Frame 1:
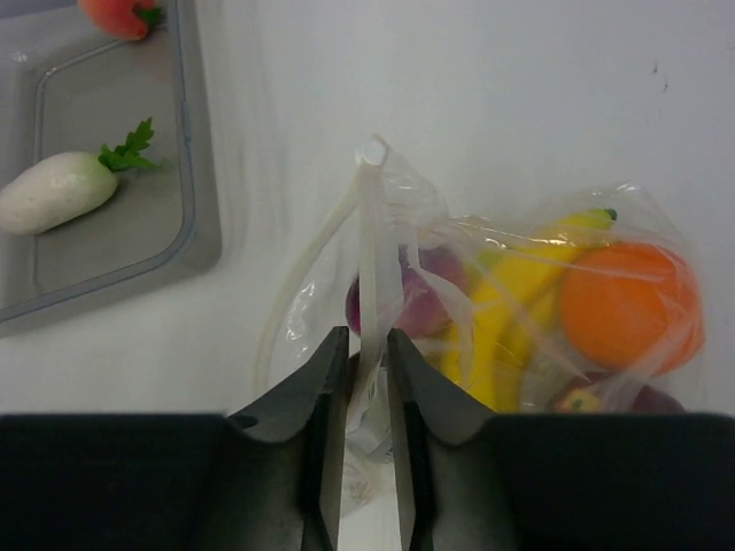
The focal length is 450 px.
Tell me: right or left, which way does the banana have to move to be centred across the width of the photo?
left

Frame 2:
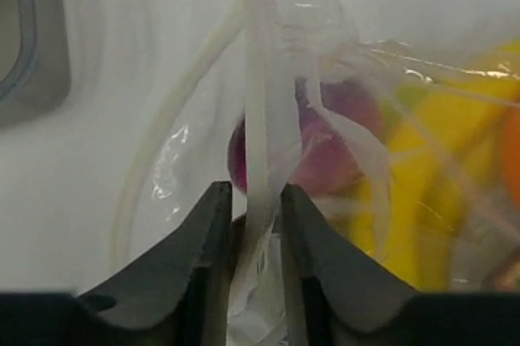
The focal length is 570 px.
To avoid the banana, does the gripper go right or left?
left

